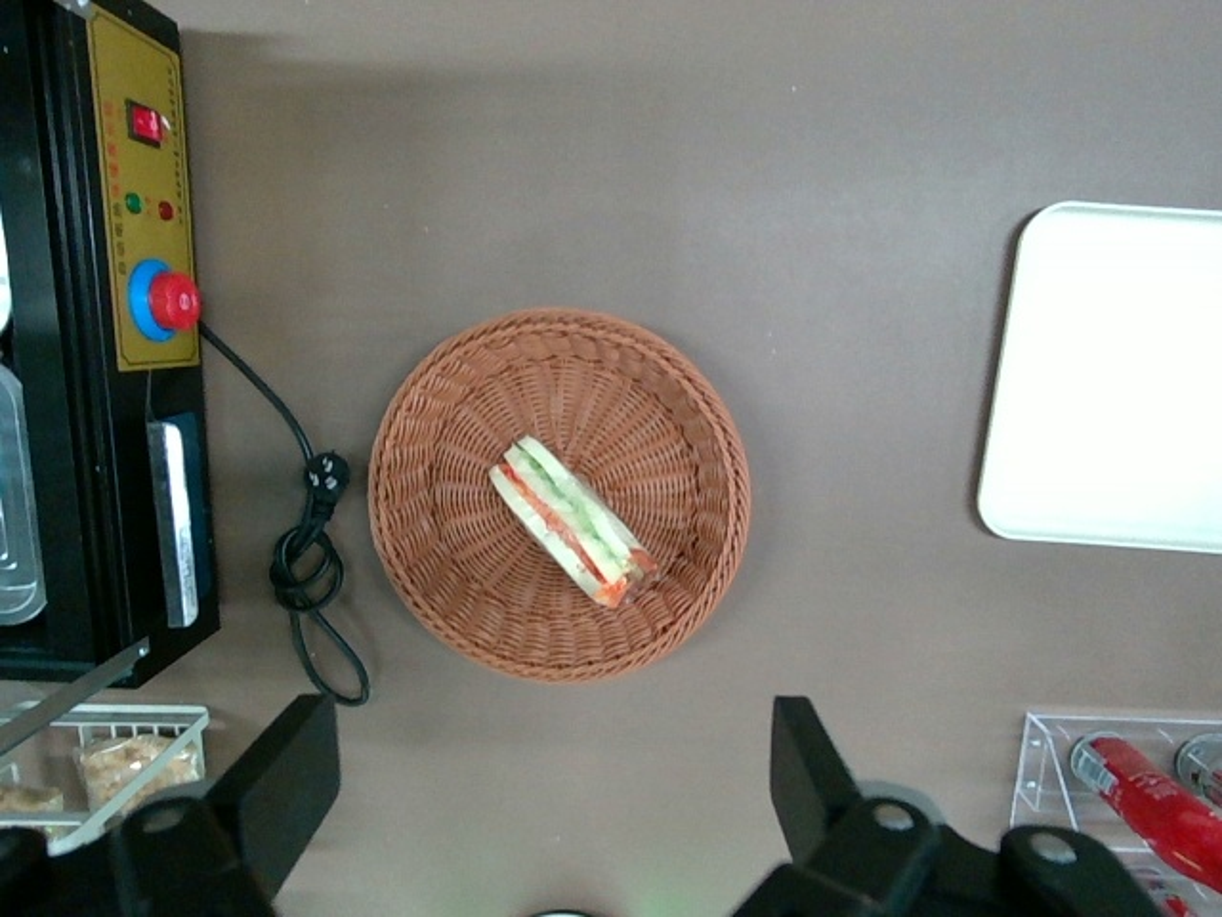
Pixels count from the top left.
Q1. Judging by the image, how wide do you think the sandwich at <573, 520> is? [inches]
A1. About 2 inches

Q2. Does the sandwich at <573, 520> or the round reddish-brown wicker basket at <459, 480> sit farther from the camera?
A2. The round reddish-brown wicker basket

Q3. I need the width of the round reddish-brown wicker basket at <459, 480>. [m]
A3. About 0.29 meters

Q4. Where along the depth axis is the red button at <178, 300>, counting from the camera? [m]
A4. About 0.53 meters

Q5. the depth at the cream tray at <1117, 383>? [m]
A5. About 0.59 meters

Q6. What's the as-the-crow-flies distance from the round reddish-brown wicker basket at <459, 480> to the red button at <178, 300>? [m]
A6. About 0.24 meters

